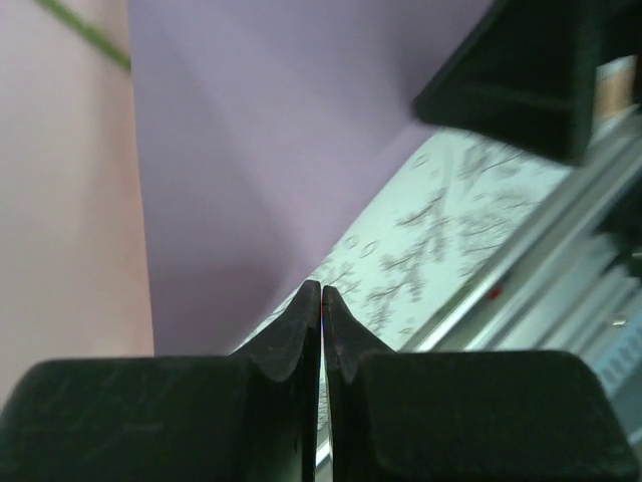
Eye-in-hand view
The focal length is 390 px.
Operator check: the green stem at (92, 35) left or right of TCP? left
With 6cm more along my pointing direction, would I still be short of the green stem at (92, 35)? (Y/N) Y
